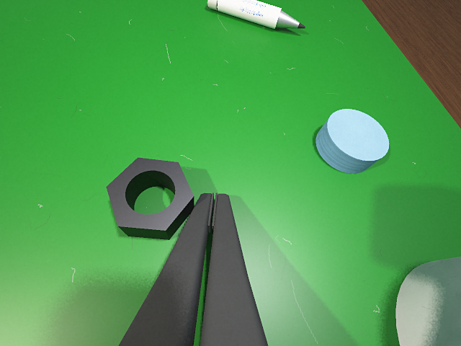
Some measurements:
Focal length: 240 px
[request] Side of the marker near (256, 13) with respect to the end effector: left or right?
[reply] That's right.
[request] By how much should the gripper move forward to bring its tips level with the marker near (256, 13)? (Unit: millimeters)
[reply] The marker near (256, 13): 173 millimeters.
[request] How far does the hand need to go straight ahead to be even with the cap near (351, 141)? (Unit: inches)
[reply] The cap near (351, 141) is 1.6 inches ahead.
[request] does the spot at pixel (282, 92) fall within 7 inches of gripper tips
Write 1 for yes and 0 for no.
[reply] 1
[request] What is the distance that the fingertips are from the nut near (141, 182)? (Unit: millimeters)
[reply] approx 42 millimeters
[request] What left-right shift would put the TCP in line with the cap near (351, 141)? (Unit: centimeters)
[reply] Roughly 9.0 centimeters to the right.
